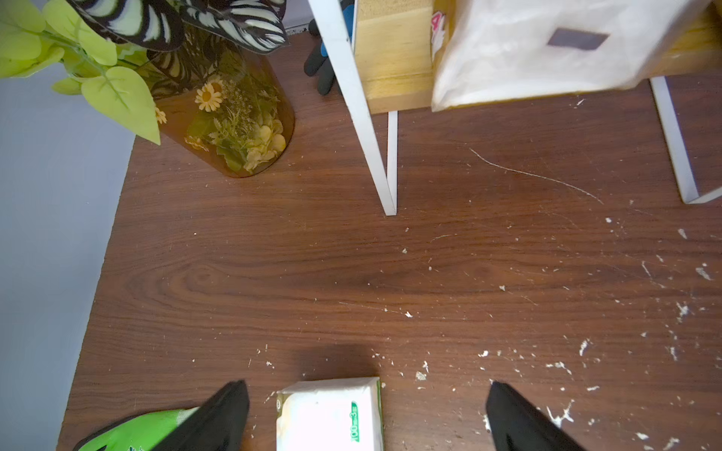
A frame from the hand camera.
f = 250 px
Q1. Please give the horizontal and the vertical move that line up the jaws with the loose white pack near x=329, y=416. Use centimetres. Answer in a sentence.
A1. 2.6 centimetres to the left and 12.5 centimetres down should do it.

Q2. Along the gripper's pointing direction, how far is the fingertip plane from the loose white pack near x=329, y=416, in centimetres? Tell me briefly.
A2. 6.3 centimetres from the fingertips.

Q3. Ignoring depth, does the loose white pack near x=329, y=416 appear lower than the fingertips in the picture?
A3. Yes.

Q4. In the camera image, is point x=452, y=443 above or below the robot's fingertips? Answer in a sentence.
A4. Point x=452, y=443 appears below the robot's fingertips in the camera image.

